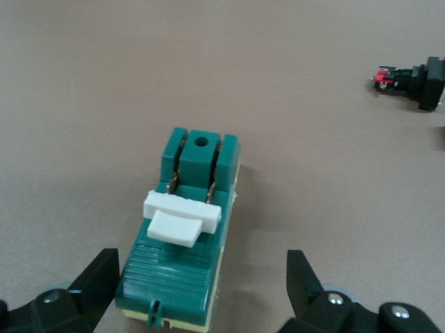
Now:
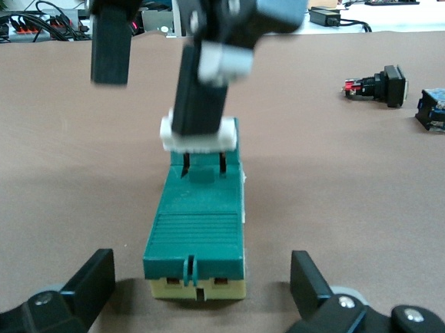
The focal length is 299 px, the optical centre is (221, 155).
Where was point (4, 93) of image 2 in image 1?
[19, 40]
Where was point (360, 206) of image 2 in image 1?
[348, 240]
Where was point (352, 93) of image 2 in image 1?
[382, 86]
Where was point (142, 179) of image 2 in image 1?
[138, 174]
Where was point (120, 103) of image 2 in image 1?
[131, 68]
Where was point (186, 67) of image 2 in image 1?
moved
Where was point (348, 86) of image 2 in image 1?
[380, 76]
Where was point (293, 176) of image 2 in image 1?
[288, 192]
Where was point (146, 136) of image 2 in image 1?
[151, 117]
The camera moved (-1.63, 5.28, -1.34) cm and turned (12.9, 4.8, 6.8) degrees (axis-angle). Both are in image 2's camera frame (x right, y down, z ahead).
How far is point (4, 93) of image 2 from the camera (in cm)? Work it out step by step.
Same point in image 1: (19, 40)
Lens distortion: small
Corrected for the turn = (19, 40) rotated by (-12.9, -4.8, -6.8) degrees = (-17, 133)
Shift in y = 133 - 93 = 40 px
Pixels from centre = 133 - 155 = -22 px
Depth = (focal length * move down - pixels from centre * move ahead) / shift = (299 * 5.28 - (-22) * (-1.34)) / 40 = (1578.72 - 29.48) / 40 = 1549.24 / 40 = 38.7 cm
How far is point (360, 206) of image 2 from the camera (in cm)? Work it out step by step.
Same point in image 1: (348, 240)
Lens distortion: small
Corrected for the turn = (348, 240) rotated by (-12.9, -4.8, -6.8) degrees = (343, 299)
Shift in y = 299 - 206 = 93 px
Pixels from centre = 299 - 155 = 144 px
Depth = (focal length * move down - pixels from centre * move ahead) / shift = (299 * 5.28 - 144 * (-1.34)) / 93 = (1578.72 - (-192.96)) / 93 = 1771.68 / 93 = 19.1 cm
